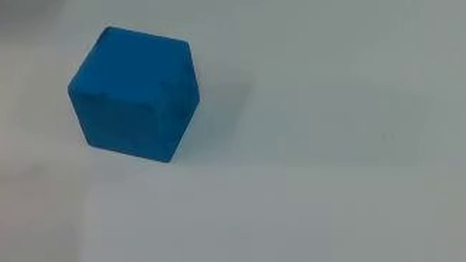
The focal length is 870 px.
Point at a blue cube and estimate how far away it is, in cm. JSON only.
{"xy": [134, 94], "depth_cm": 45.0}
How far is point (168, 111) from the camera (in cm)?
46.4
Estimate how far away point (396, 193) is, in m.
0.461
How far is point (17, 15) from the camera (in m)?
0.561
